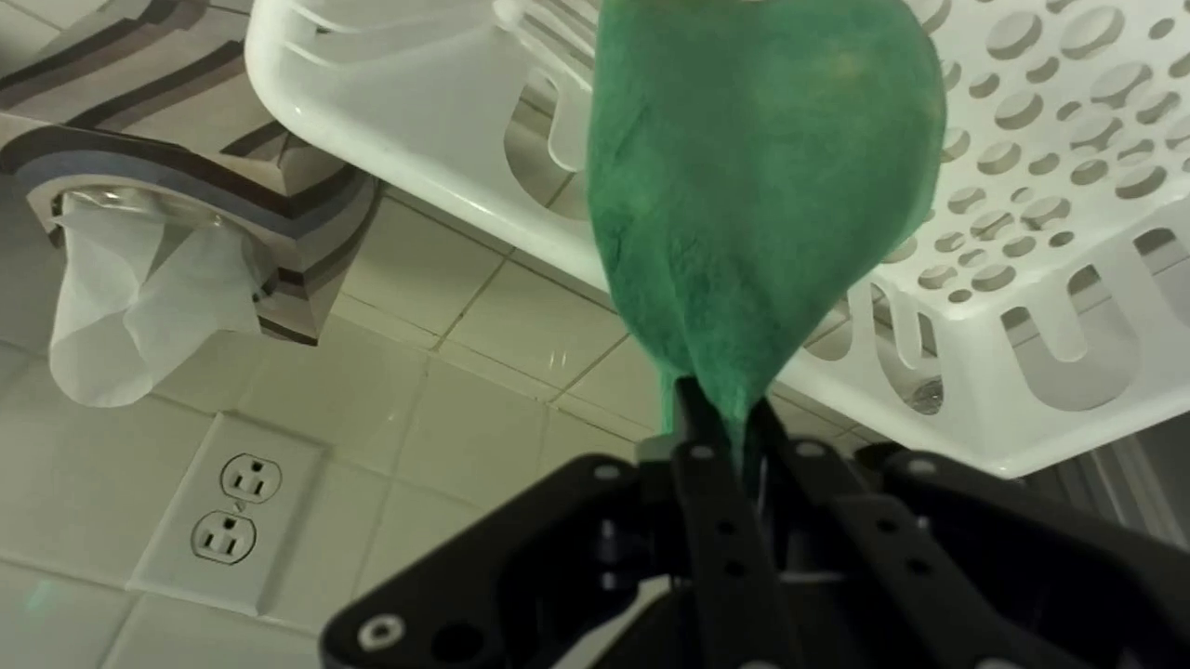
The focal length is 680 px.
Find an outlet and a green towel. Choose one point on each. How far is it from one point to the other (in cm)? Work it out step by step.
Outlet: pixel (249, 477), depth ≈ 42.4 cm
Green towel: pixel (770, 110), depth ≈ 14.5 cm
Difference in the image plane ≈ 28.7 cm
Depth difference = 42.4 − 14.5 = 27.9 cm
Total distance = √(difference in the image plane² + depth difference²) = √(28.7² + 27.9²) = 40.0 cm
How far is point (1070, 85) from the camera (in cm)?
32.4
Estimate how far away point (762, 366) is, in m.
0.141
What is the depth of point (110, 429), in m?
0.398
